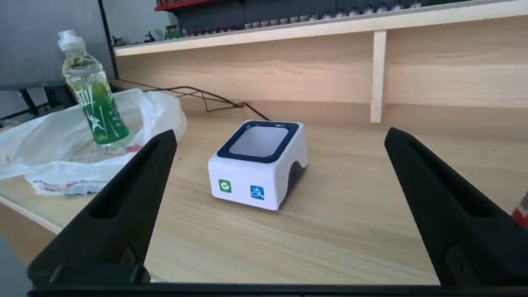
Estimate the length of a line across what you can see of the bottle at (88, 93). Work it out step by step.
True size ≈ 6.3 cm
Endpoints: (77, 99), (108, 85)
Apparent size = sqrt((108 - 77)^2 + (99 - 85)^2) = 34 px
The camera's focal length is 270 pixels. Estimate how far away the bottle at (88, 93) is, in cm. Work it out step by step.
Distance from the camera = focal length * true size / apparent size = 270 * 6.3 / 34 = 50.0 cm
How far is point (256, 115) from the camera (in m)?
0.613
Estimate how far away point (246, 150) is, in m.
0.341
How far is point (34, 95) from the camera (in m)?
1.005
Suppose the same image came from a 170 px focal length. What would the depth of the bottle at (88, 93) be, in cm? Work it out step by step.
Distance from the camera = focal length * true size / apparent size = 170 * 6.3 / 34 = 31.5 cm
